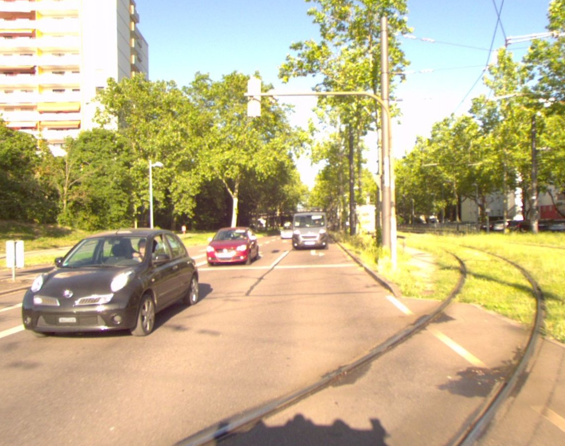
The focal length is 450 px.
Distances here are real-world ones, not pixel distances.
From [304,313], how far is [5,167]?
37781 millimetres

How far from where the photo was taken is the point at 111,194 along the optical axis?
43891 mm

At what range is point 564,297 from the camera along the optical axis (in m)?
8.25

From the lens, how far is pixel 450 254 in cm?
1607

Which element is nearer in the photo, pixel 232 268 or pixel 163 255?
pixel 163 255

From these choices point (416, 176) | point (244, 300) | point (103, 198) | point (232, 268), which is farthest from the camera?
point (416, 176)

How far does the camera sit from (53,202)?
3746 centimetres

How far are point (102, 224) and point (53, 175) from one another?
6056mm

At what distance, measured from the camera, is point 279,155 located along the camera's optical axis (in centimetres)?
4765

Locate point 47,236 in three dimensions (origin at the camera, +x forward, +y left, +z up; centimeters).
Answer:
(3356, 1748, -106)

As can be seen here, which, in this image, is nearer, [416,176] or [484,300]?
[484,300]

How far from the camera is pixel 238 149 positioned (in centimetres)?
4916

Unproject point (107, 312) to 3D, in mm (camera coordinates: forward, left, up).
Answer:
(5848, 2277, -1157)

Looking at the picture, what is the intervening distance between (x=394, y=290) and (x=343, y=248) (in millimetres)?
14975

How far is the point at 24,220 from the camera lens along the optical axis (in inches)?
1366

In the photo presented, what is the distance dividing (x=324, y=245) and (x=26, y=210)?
23778mm

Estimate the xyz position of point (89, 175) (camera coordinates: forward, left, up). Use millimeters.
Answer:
(44242, 18837, 4581)

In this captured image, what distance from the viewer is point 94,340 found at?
18.9 ft

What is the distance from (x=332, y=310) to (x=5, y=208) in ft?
110

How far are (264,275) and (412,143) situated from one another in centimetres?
5088

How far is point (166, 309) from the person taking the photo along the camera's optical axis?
7.22m

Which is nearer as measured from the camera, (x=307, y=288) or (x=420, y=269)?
(x=307, y=288)

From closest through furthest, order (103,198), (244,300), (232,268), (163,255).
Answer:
(163,255) < (244,300) < (232,268) < (103,198)
